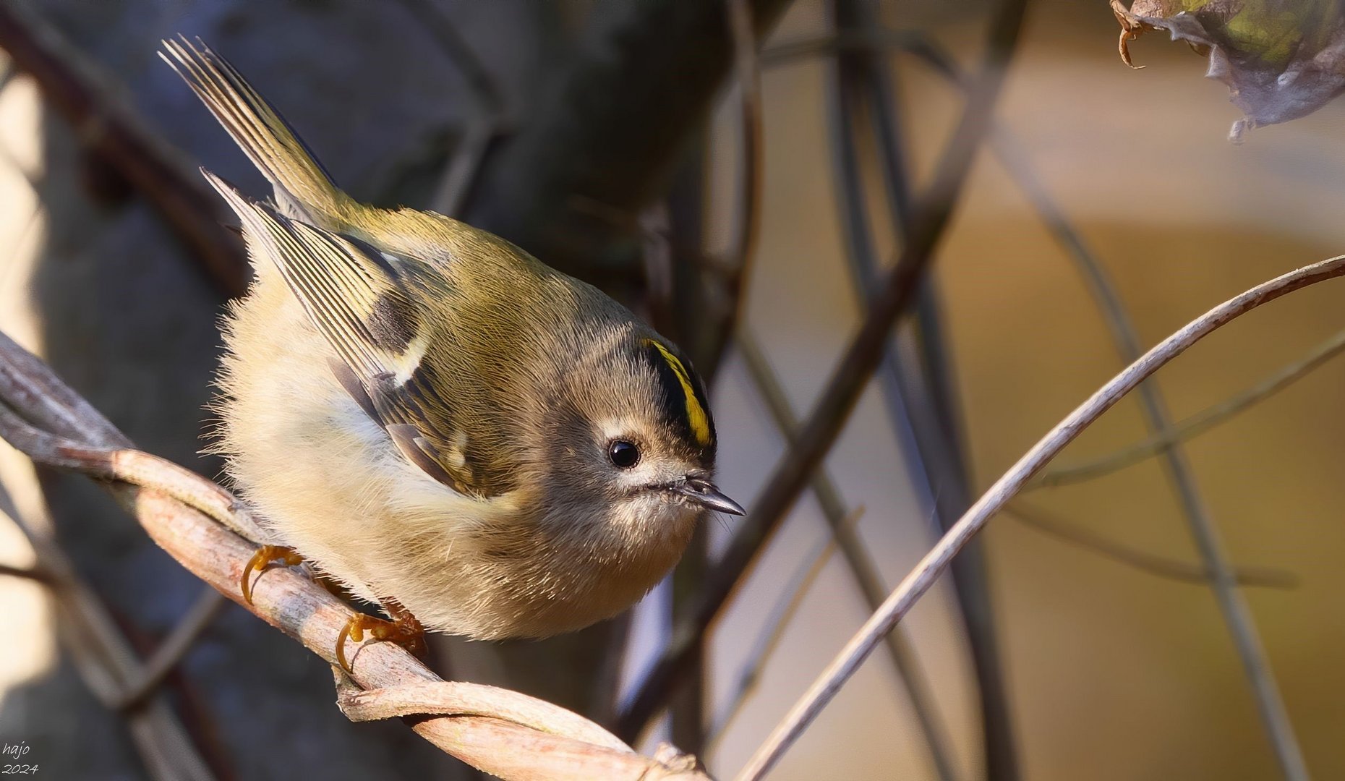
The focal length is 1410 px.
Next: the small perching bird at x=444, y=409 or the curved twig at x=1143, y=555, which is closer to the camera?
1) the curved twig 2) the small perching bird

2

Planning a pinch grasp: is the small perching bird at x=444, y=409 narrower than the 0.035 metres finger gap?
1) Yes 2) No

2

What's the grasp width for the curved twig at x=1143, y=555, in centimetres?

0.3 centimetres

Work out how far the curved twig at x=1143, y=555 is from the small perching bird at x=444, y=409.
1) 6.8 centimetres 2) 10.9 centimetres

2

